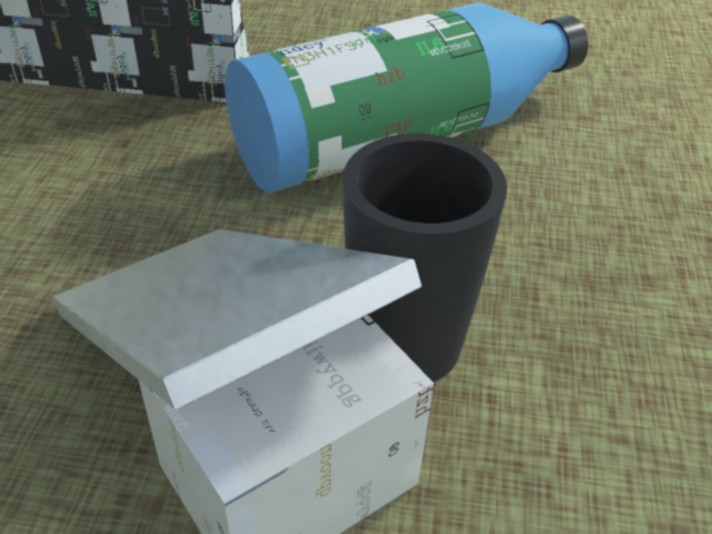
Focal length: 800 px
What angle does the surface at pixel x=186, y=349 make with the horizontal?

approximately 32°

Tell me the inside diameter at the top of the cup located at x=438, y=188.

approximately 4.7 cm

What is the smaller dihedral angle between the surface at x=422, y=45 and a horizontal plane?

approximately 23°

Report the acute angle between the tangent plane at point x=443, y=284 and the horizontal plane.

approximately 87°

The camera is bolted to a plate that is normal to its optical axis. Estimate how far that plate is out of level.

approximately 47°

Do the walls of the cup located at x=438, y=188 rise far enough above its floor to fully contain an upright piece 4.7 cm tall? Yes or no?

yes

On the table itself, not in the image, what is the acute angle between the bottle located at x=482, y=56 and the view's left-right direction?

approximately 29°

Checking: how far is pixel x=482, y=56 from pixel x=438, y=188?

approximately 12.6 cm

